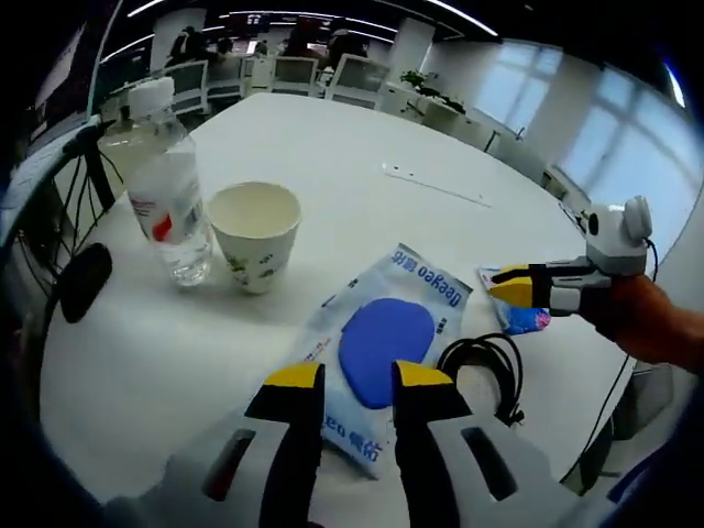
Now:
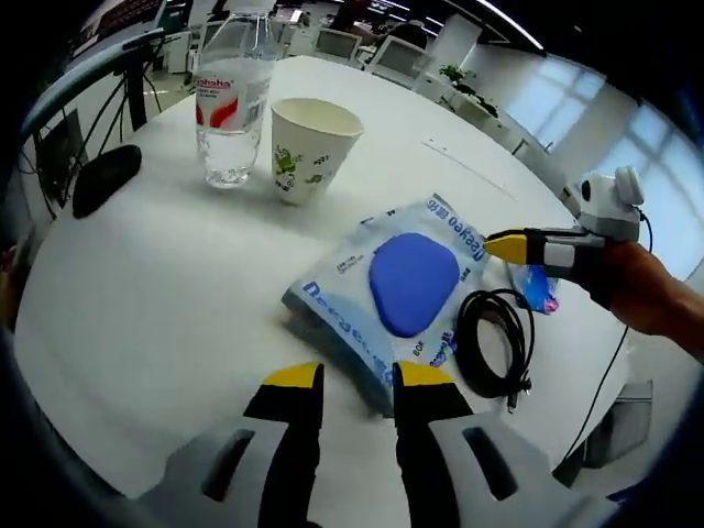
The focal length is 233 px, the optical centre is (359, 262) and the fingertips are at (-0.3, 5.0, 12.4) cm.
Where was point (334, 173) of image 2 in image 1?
[286, 260]
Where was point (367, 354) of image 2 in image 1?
[342, 439]
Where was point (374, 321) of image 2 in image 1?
[348, 400]
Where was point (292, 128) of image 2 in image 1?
[227, 238]
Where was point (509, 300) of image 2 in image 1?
[497, 343]
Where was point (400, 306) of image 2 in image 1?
[373, 378]
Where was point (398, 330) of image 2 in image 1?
[372, 403]
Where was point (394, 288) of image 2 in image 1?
[365, 362]
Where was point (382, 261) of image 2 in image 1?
[350, 338]
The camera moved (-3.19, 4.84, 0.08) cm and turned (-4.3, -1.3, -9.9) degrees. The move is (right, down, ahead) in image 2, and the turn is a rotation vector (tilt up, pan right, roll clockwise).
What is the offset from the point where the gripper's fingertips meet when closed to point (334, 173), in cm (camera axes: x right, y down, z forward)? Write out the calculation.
Match in image 1: (286, 260)
Lens distortion: too large to triangulate
Depth ≈ 18.2 cm
Right of the camera ≈ -2.0 cm
Down from the camera ≈ -7.4 cm
Offset = (right, down, depth) - fingertips = (-2.0, -7.4, 18.2) - (-0.3, 5.0, 12.4) = (-1.7, -12.4, 5.8) cm
Between the fingers? no
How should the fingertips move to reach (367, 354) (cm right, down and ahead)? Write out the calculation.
Match in image 1: (342, 439)
Lens distortion: too large to triangulate
Depth ≈ 12.8 cm
Right of the camera ≈ 0.5 cm
Down from the camera ≈ 5.4 cm
Offset = (right, down, depth) - fingertips = (0.5, 5.4, 12.8) - (-0.3, 5.0, 12.4) = (0.8, 0.4, 0.4) cm
Between the fingers? yes
